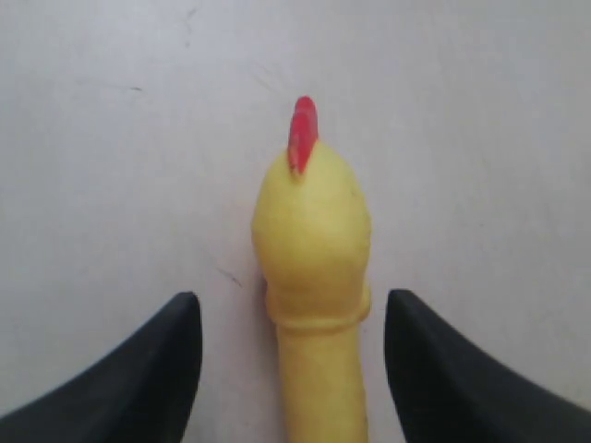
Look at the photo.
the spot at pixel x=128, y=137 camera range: 17 cm.
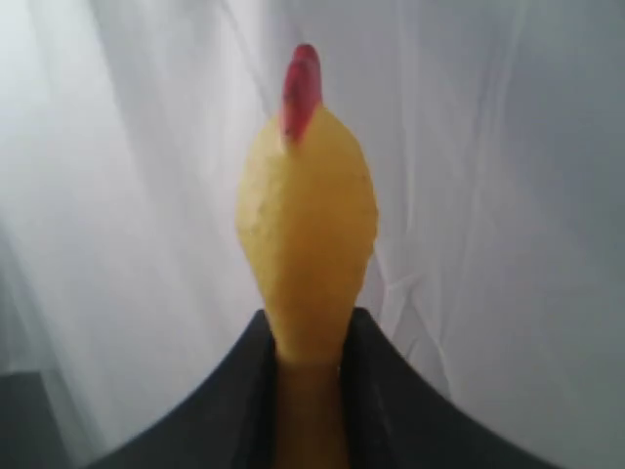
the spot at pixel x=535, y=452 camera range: 36 cm.
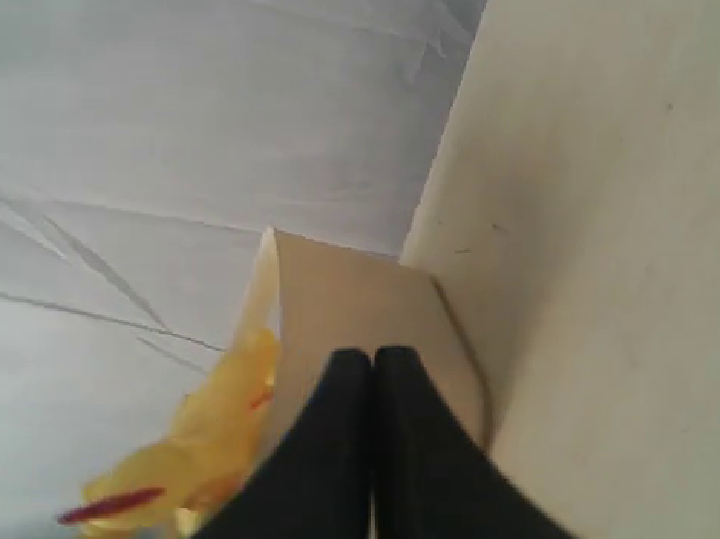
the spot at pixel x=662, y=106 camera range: 38 cm.
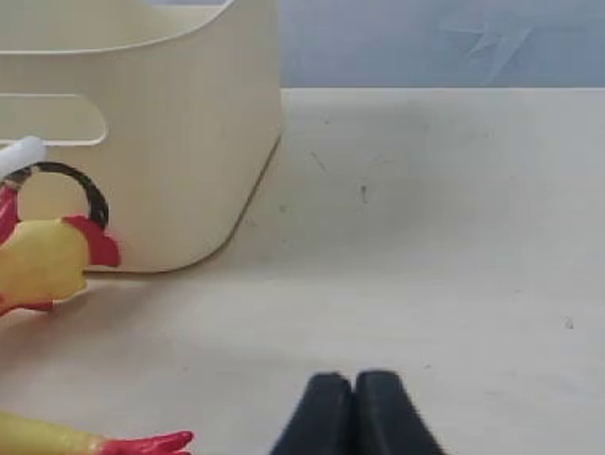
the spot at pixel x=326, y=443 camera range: 9 cm.
